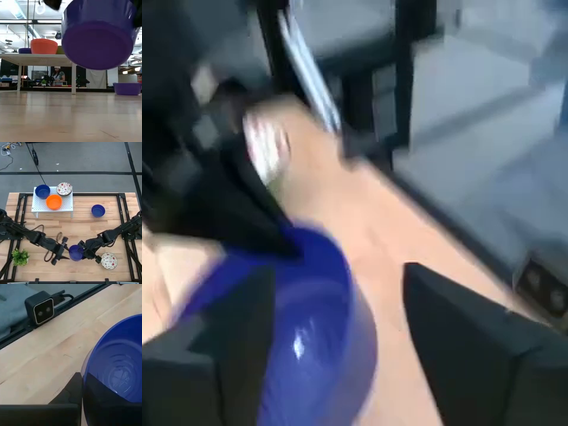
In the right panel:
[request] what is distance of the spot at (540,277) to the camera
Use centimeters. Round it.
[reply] 27
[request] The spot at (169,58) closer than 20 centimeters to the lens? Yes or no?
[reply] Yes.
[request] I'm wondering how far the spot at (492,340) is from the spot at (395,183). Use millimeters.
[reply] 362
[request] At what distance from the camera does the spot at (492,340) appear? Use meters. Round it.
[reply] 0.07
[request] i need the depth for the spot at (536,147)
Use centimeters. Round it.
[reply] 67
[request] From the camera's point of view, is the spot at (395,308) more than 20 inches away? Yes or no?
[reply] No.
